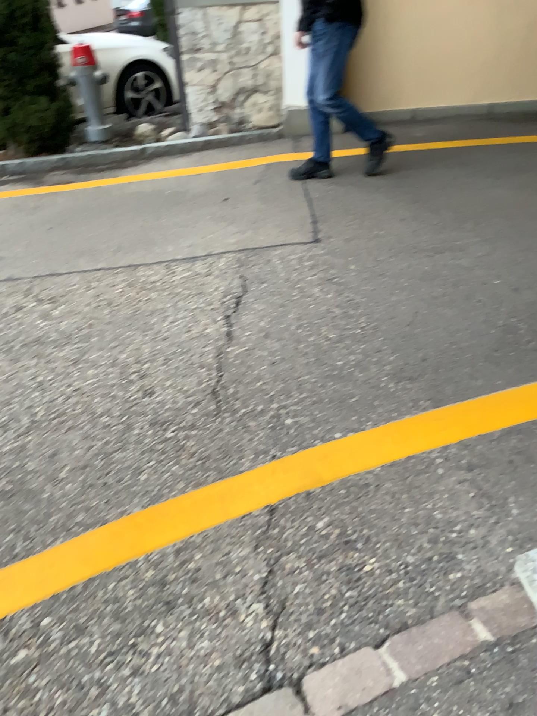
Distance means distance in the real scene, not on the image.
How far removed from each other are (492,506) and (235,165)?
3606 mm

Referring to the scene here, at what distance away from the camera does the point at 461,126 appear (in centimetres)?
489

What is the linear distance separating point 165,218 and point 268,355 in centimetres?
183

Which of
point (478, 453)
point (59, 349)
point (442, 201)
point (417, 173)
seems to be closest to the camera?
point (478, 453)

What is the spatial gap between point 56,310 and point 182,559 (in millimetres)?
1680

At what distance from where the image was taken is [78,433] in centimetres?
205

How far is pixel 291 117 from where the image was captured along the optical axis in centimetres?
489

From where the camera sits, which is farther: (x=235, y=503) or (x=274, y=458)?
(x=274, y=458)

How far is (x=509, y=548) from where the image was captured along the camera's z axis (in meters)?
1.48

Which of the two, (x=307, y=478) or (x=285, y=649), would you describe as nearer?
(x=285, y=649)

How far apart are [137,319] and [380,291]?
3.60 feet

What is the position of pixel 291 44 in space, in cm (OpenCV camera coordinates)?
(19, -242, 469)

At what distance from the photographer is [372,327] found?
93.8 inches

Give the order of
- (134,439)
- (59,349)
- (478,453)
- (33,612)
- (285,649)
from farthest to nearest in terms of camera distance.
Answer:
(59,349)
(134,439)
(478,453)
(33,612)
(285,649)

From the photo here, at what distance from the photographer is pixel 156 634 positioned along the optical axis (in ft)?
4.55

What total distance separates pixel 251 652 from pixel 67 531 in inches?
25.8

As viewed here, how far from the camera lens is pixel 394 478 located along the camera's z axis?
5.61 feet

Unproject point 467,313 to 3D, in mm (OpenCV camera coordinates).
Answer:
(813, -151, 2406)

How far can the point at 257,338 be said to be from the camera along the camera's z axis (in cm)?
240

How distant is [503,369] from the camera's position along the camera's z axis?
2.06 m

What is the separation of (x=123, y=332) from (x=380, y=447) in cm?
129

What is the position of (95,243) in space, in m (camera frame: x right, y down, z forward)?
(-1.04, -0.64, 3.55)

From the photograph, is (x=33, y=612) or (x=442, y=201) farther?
(x=442, y=201)
